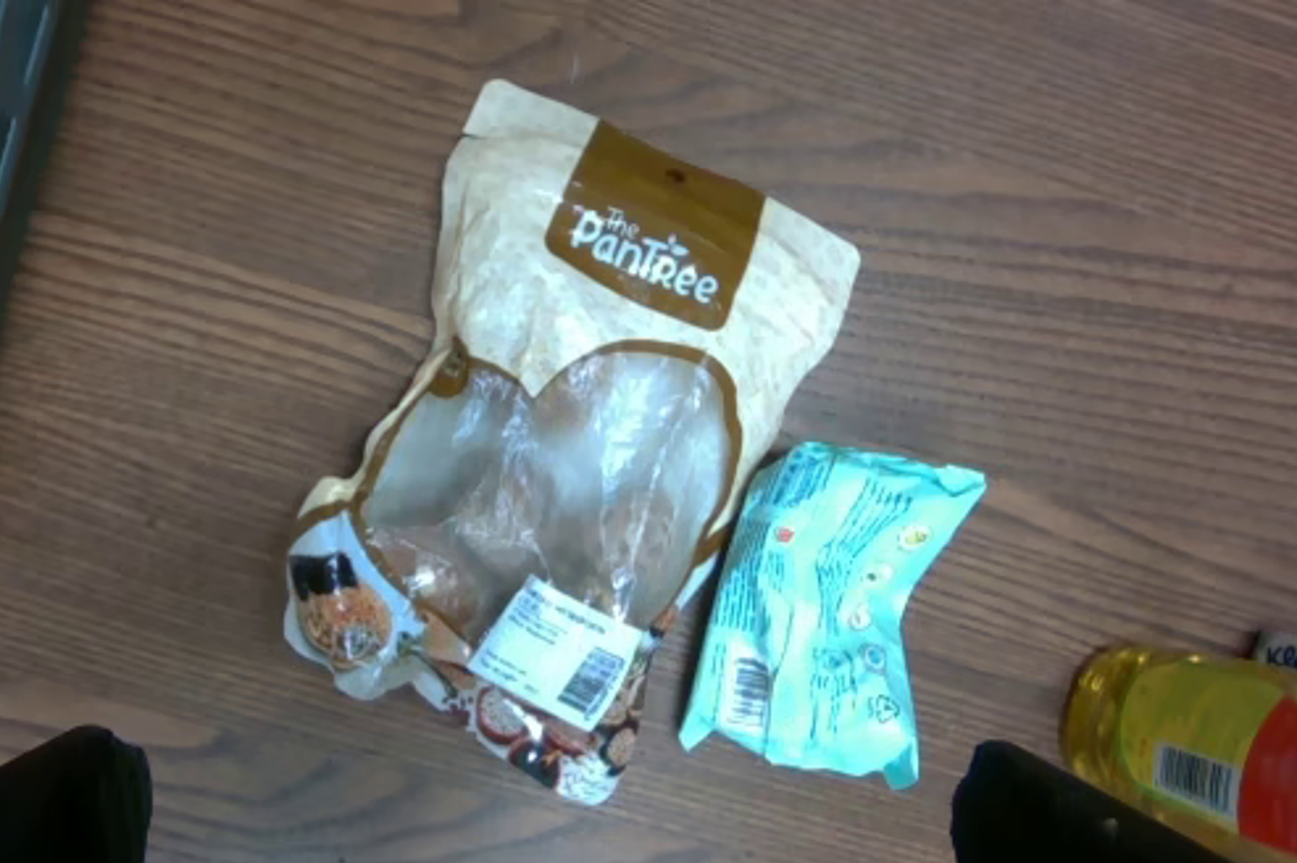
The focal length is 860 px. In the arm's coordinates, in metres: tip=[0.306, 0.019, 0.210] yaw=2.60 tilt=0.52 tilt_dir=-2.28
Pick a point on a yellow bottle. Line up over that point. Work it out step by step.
Yellow bottle: pixel (1227, 751)
Going straight down, the gripper lands at: (485, 606)
Gap right in the picture ~ 0.234 m
Gap up in the picture ~ -0.041 m
Picture right, in the arm's axes = (cos(yaw), sin(yaw)) = (cos(2.60), sin(2.60)) = (-0.857, 0.516)
Picture up, in the arm's axes = (-sin(yaw), cos(yaw)) = (-0.516, -0.857)
Move = gap right * picture right + gap up * picture up = 0.234 * (-0.857, 0.516) + (-0.041) * (-0.516, -0.857) = (-0.179, 0.156) m
Target = tip + move = (0.306, 0.019) + (-0.179, 0.156) = (0.127, 0.175) m
Distance to move = sqrt((-0.179)**2 + 0.156**2) = 0.237 m
Lined up before the move (within 0.02 m)? 0.237 >= 0.02, so no
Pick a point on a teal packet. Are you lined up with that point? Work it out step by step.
Teal packet: pixel (832, 619)
Going straight down, the gripper lands at: (485, 606)
Gap right in the picture ~ 0.121 m
Gap up in the picture ~ -0.004 m
Picture right, in the arm's axes = (cos(yaw), sin(yaw)) = (cos(2.60), sin(2.60)) = (-0.857, 0.516)
Picture up, in the arm's axes = (-sin(yaw), cos(yaw)) = (-0.516, -0.857)
Move = gap right * picture right + gap up * picture up = 0.121 * (-0.857, 0.516) + (-0.004) * (-0.516, -0.857) = (-0.102, 0.066) m
Target = tip + move = (0.306, 0.019) + (-0.102, 0.066) = (0.204, 0.085) m
Distance to move = sqrt((-0.102)**2 + 0.066**2) = 0.121 m
Lined up (within 0.02 m)? 0.121 >= 0.02, so no
